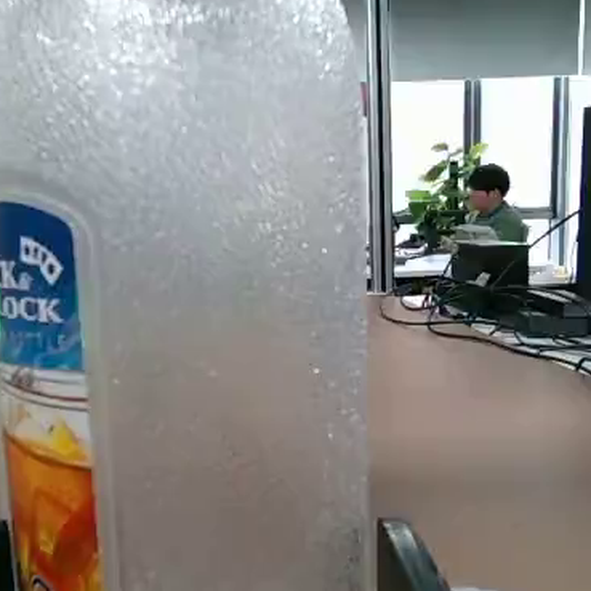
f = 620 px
[INFO] required TCP move to reach the bottle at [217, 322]: 0 in to the right, 2 in up and 1 in back.
